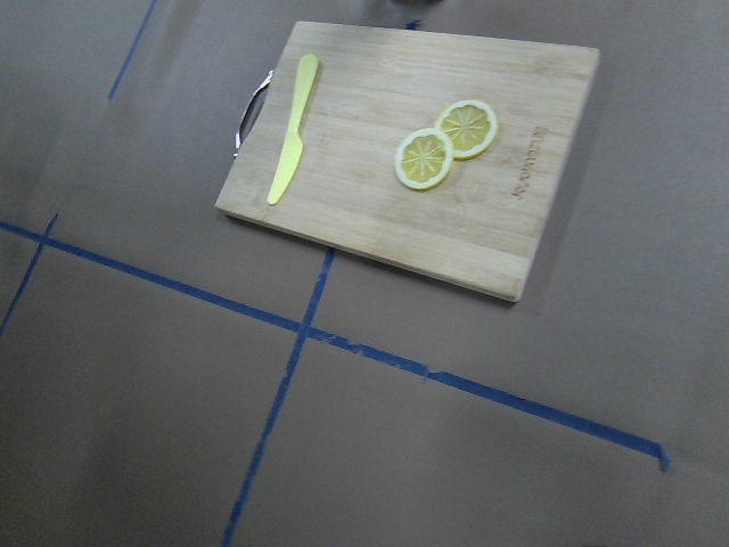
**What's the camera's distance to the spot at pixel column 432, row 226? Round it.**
~47 cm

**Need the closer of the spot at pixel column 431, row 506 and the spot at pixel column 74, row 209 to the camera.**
the spot at pixel column 431, row 506

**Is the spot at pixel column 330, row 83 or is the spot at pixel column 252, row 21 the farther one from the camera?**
the spot at pixel column 252, row 21

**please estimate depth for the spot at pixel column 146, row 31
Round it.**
~72 cm

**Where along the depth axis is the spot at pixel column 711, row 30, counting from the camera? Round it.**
~45 cm

